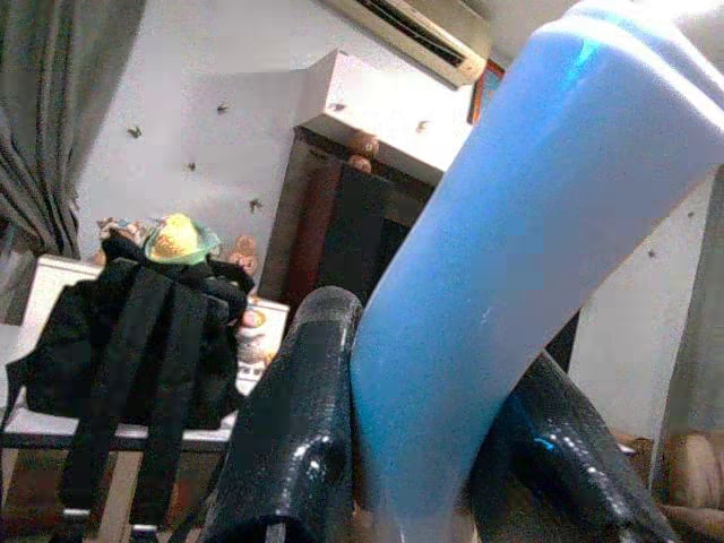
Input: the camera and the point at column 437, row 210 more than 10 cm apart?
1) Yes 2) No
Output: 2)
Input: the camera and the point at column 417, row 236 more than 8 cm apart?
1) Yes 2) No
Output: 2)
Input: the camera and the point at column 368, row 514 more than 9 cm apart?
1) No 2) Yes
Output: 1)
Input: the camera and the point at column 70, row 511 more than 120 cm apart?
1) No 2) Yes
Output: 1)
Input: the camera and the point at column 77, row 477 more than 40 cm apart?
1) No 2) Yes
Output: 2)
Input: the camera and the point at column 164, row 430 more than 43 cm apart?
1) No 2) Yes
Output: 2)
